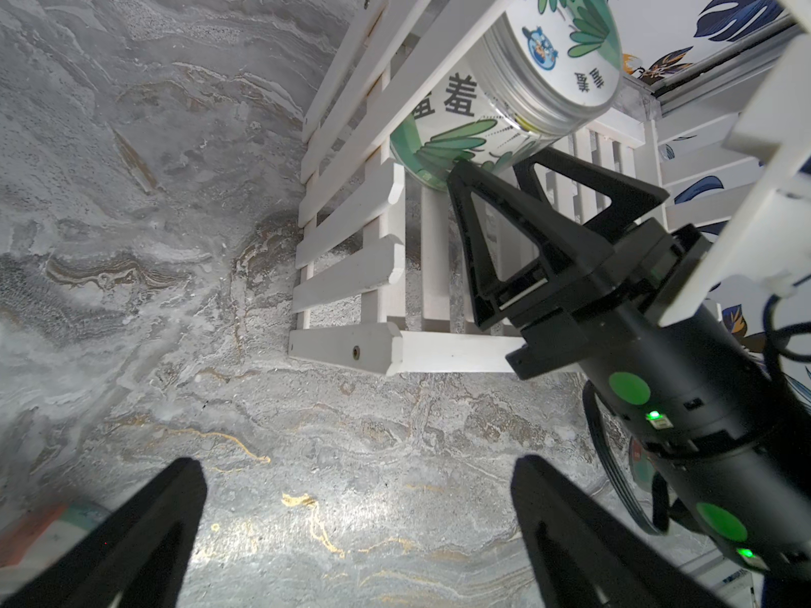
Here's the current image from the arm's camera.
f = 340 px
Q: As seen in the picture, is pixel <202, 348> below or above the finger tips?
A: Above.
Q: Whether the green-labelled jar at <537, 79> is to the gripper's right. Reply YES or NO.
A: YES.
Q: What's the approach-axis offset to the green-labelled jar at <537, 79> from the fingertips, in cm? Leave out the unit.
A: 11
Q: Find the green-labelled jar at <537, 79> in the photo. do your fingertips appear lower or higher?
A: Lower.
